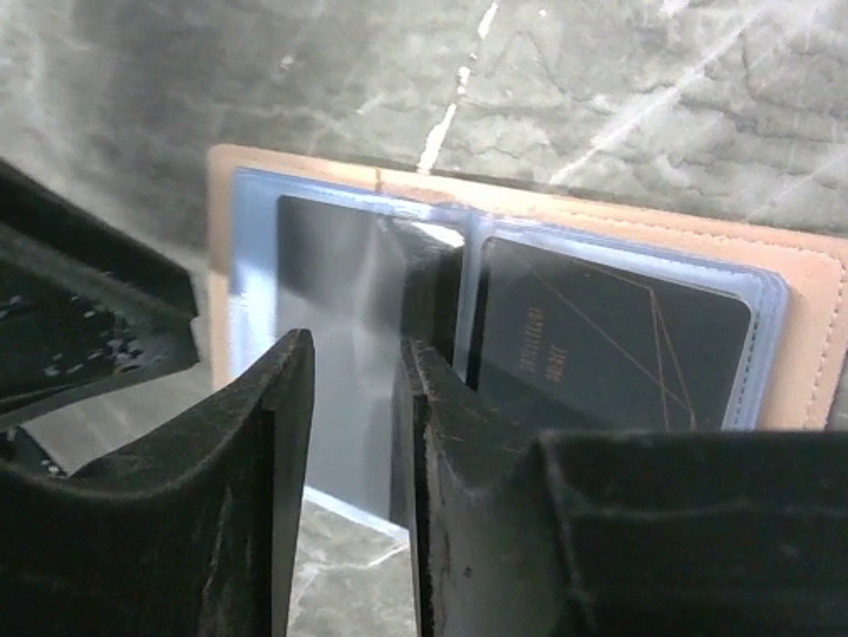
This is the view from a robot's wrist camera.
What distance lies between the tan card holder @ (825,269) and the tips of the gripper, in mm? 91 mm
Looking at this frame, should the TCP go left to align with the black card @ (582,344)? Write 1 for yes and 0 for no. 0
